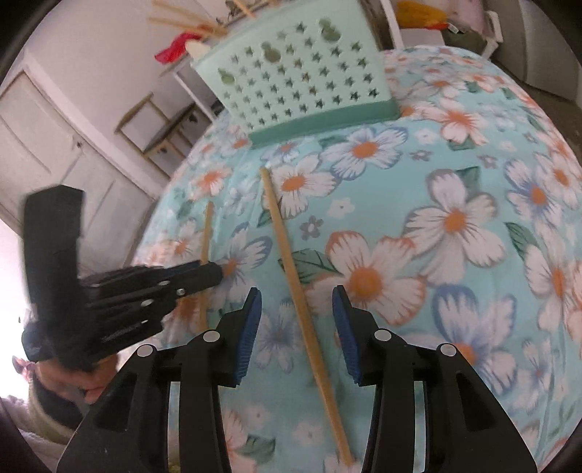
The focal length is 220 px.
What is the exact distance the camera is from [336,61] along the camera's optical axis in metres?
0.147

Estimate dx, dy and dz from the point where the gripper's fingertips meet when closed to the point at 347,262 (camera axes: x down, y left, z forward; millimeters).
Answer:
(-23, -29, 2)

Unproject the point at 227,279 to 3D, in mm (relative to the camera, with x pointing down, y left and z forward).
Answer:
(31, 53, 163)

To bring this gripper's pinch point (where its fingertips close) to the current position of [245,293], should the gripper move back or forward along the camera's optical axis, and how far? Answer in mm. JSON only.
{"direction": "forward", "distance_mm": 21}

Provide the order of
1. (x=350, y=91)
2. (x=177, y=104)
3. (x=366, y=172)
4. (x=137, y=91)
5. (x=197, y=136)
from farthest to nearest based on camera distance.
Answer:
(x=197, y=136) > (x=177, y=104) > (x=137, y=91) > (x=350, y=91) > (x=366, y=172)

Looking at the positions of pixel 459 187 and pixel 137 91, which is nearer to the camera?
pixel 459 187

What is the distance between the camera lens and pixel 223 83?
0.190 m

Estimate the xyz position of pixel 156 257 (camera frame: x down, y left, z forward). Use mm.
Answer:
(22, 166, 226)

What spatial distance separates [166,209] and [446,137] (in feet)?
1.082

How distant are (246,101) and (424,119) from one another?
0.185 m

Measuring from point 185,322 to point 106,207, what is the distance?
5.913ft

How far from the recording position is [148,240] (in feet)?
0.870

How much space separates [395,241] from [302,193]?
0.266ft

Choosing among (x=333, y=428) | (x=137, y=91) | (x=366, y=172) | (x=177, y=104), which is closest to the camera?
(x=333, y=428)

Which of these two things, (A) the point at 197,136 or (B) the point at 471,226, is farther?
(A) the point at 197,136

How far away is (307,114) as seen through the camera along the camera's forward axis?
0.685 ft

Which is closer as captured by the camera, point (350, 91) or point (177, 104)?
point (350, 91)

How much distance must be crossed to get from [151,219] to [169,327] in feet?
0.691

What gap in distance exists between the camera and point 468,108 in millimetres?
142

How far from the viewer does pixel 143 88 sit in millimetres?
1098

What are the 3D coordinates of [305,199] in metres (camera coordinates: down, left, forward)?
(-0.030, -0.006, 0.167)

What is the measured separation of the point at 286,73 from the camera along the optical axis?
0.556 ft

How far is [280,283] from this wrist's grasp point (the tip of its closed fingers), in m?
0.021

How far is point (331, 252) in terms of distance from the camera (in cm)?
13.9

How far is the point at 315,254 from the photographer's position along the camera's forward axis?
14.3 cm

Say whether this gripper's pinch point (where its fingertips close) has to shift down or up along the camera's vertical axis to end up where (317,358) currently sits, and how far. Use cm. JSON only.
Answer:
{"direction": "down", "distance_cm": 2.7}

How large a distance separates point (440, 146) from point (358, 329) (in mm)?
149
